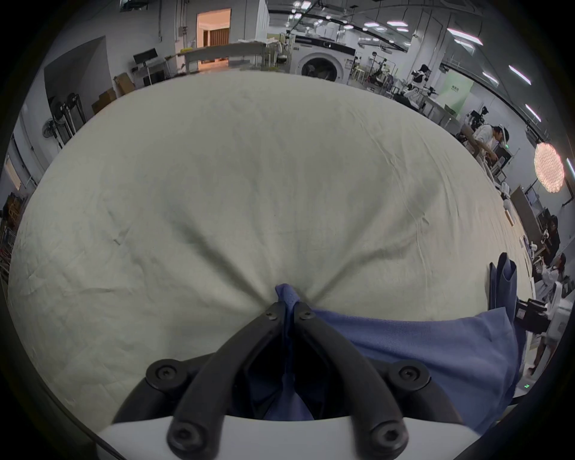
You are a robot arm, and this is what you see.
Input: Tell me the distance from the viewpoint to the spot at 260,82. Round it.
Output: Around 34cm.
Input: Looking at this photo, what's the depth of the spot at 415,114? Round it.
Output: Around 50cm.
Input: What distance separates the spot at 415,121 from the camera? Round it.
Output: Around 42cm.
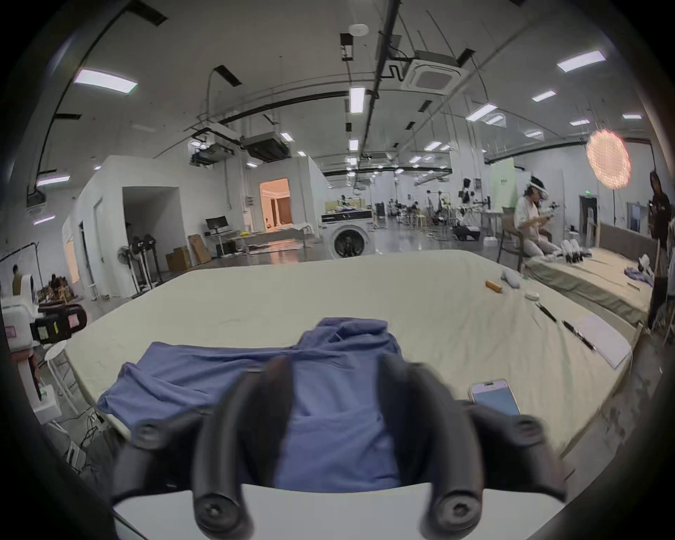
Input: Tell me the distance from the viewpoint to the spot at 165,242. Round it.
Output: Around 455cm.
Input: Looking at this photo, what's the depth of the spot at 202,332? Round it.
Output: Around 49cm.
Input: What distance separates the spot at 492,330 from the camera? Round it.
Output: Around 36cm.
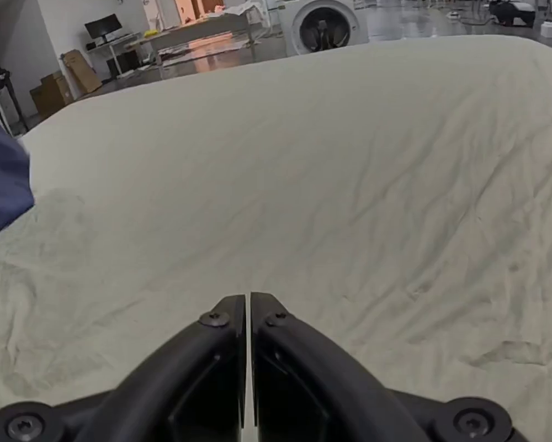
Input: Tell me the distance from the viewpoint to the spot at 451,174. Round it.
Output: Around 35cm.
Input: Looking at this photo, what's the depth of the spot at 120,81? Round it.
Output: Around 498cm.
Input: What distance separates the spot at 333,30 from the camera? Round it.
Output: Around 188cm.
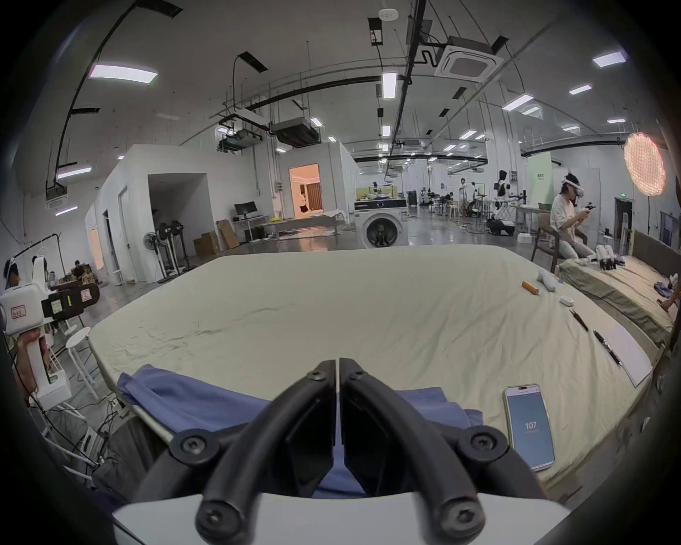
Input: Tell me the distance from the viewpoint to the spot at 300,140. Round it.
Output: Around 575cm.
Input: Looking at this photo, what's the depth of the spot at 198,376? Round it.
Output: Around 33cm.
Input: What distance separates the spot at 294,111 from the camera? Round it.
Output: Around 662cm.
